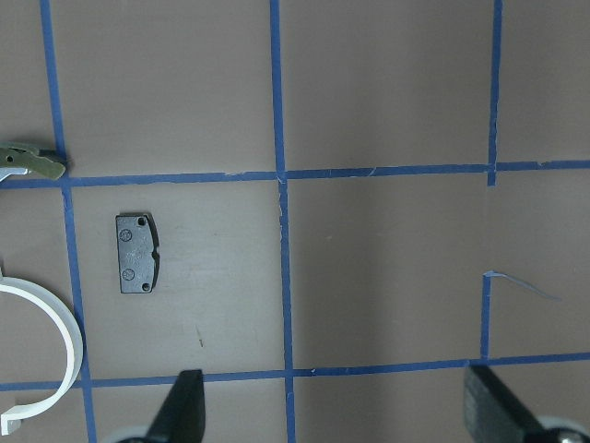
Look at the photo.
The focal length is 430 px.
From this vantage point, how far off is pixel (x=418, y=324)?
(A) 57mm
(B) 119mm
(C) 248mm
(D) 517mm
D
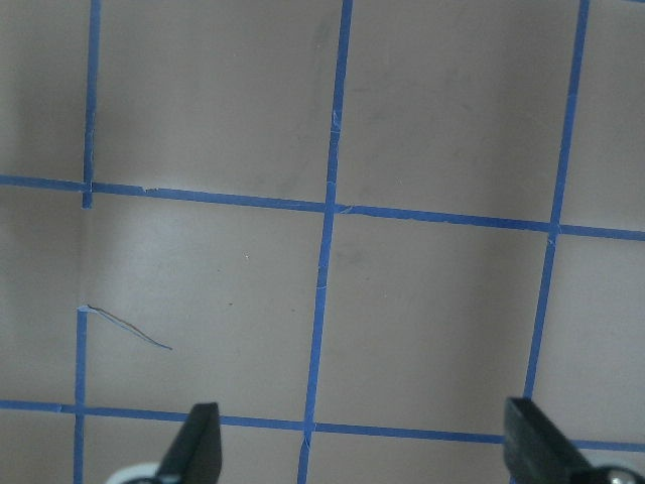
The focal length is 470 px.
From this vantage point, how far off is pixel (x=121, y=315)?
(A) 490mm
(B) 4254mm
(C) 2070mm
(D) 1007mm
A
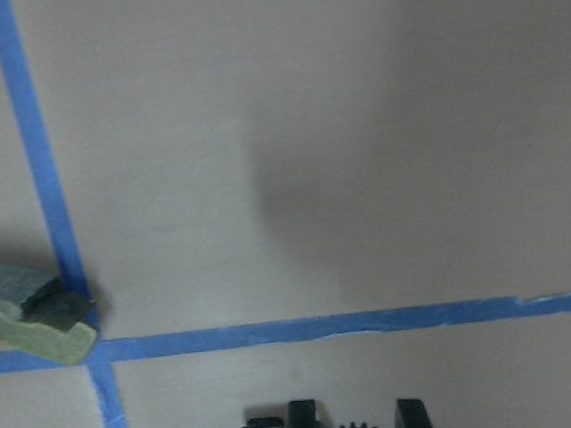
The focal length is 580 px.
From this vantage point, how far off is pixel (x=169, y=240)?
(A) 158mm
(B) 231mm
B
